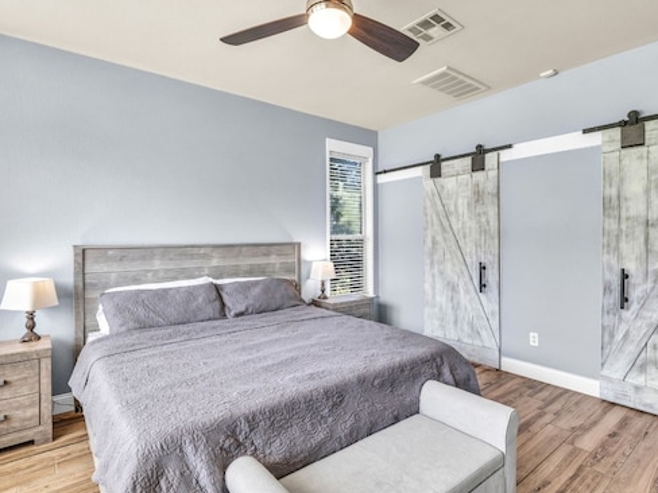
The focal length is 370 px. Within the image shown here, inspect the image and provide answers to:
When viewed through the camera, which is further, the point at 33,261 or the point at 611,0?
the point at 33,261

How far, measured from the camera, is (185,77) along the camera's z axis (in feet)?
11.2

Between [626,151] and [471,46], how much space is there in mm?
1468

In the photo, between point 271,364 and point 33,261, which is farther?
point 33,261

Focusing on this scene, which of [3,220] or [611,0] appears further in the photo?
[3,220]

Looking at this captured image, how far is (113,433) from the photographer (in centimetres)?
155

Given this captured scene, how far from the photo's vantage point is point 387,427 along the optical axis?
188cm

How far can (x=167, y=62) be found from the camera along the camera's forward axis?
3137 millimetres

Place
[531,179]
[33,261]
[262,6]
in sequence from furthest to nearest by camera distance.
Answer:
[531,179] > [33,261] > [262,6]

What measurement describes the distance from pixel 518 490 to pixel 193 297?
8.32ft

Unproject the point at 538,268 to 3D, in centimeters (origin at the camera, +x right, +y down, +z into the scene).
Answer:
(197, 21, 341)

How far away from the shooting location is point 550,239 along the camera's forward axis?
3318 millimetres

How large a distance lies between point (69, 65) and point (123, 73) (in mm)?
367

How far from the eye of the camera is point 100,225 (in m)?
3.12

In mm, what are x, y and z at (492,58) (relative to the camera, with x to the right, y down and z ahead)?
(1337, -1529, 2983)

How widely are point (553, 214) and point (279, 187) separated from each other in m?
2.71

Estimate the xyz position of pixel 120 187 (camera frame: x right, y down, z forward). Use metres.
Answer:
(-1.74, -0.49, 3.20)

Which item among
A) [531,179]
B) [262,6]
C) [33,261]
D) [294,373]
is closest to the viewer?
[294,373]

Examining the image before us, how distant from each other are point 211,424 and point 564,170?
11.1 ft

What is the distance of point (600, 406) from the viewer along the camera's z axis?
9.44 feet

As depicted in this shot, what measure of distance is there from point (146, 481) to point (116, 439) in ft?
0.96

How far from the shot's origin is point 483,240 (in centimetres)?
380

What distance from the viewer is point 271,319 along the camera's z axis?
3044 millimetres
